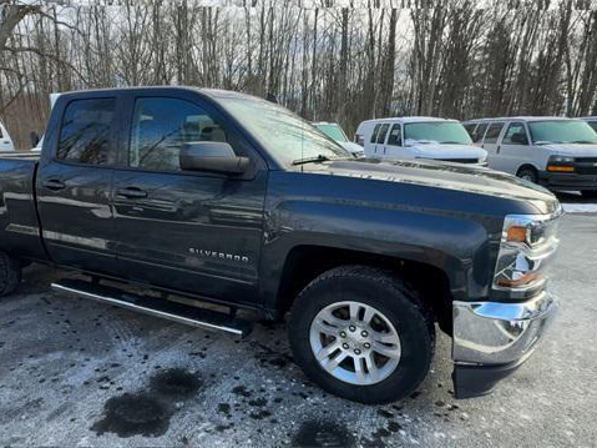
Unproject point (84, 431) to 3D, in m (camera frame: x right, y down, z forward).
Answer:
(-1.17, 1.13, 2.46)

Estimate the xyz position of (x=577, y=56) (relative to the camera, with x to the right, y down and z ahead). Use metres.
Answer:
(17.48, -10.46, 26.26)

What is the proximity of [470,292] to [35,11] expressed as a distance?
2581cm

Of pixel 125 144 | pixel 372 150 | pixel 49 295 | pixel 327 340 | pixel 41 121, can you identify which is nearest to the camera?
pixel 327 340

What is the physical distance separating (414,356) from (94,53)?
26801mm

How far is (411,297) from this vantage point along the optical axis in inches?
96.9

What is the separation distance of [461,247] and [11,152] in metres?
4.76

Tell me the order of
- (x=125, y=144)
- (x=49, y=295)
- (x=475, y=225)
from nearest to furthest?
(x=475, y=225) < (x=125, y=144) < (x=49, y=295)

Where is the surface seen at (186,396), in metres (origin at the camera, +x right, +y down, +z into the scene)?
(-0.70, 1.08, 2.78)

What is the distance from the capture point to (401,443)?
2.35 m

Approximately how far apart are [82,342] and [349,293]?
222 cm

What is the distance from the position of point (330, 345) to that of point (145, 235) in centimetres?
155

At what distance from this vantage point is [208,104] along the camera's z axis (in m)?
3.02

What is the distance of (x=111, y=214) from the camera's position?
333 centimetres

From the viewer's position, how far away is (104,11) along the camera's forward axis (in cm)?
2388

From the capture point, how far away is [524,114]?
27253 mm

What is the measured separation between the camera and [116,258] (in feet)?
11.3

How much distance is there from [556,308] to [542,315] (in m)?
0.25

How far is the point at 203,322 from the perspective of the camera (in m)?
2.98

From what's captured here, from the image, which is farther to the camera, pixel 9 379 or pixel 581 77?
pixel 581 77

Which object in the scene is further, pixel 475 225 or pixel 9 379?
pixel 9 379

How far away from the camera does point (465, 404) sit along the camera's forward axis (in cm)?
267

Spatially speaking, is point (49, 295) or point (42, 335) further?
point (49, 295)
